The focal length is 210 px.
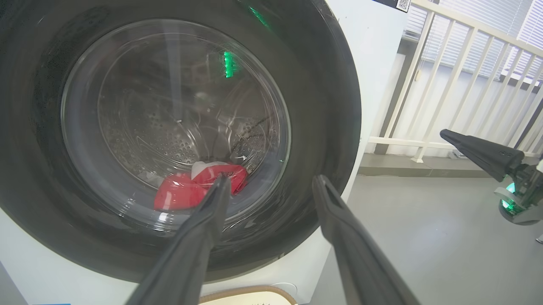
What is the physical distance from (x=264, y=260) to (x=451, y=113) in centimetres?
187.2

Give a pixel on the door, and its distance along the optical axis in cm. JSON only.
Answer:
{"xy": [322, 106], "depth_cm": 26.9}

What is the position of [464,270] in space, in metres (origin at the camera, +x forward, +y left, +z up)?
(0.762, -0.743, -0.414)

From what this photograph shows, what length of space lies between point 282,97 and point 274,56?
52 millimetres

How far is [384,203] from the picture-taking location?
1.139 metres

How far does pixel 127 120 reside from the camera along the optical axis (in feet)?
1.119

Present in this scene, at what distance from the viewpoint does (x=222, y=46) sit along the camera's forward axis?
0.260 meters

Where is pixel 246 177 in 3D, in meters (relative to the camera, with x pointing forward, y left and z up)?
(0.406, 0.051, -0.028)

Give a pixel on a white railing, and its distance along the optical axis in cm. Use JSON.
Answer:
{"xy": [466, 64], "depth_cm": 135.4}

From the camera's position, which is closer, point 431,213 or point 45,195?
point 45,195

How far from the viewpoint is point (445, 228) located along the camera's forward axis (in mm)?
997

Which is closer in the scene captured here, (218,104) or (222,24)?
(222,24)

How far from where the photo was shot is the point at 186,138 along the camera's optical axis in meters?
0.384

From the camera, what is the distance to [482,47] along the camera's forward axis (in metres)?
1.306

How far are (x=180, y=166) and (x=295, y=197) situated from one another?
234 mm

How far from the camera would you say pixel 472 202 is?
1256mm

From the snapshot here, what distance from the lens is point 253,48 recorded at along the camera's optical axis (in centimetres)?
24.2

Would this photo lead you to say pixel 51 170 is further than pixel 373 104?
No

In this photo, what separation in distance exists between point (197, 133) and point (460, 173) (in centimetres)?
199.9
